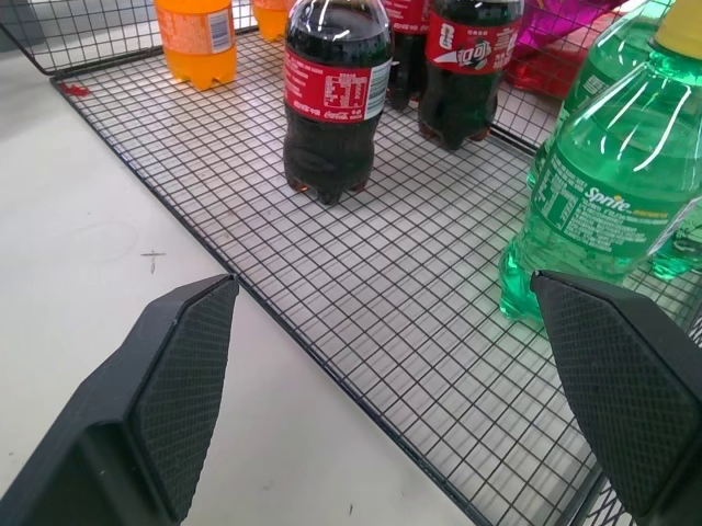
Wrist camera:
Q1. Straight-line distance, pixel <610, 203> to pixel <125, 377>?
A) 662 millimetres B) 1266 millimetres C) 181 millimetres D) 346 millimetres
A1. C

Q2. Depth of pixel <610, 203> from the viewer?
A) 242 millimetres B) 172 millimetres
A2. B

Q3. Check which of pixel <125, 377> and pixel <263, 493> is farther from the camera.
A) pixel <125, 377> B) pixel <263, 493>
A3. B

